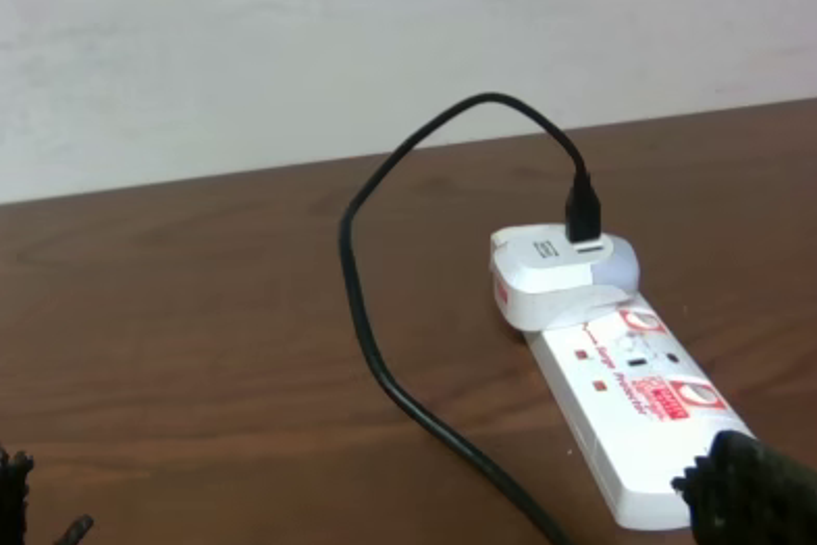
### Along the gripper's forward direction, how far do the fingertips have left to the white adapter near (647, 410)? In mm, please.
166

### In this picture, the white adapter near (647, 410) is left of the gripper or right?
right

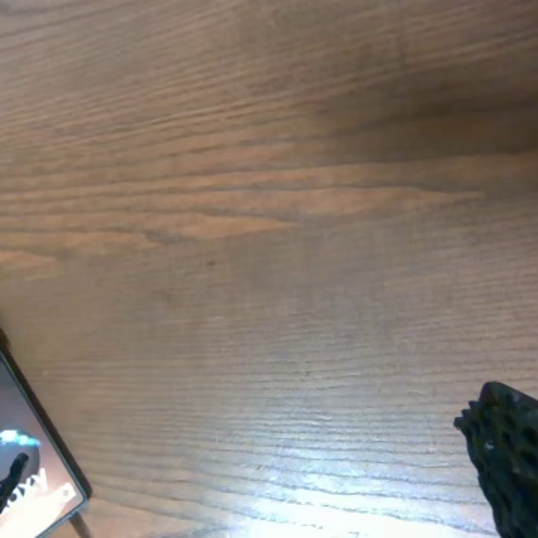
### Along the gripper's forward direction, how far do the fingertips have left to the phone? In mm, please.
164

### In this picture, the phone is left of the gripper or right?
left

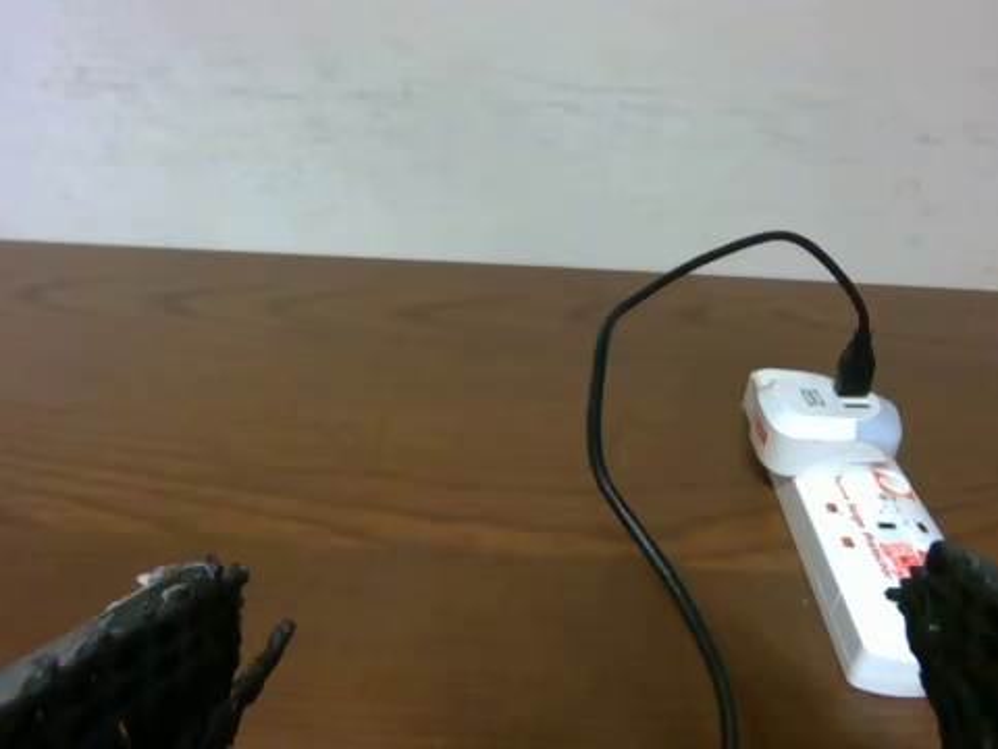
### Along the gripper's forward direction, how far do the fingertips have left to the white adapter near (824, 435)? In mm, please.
215

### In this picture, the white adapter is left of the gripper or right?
right

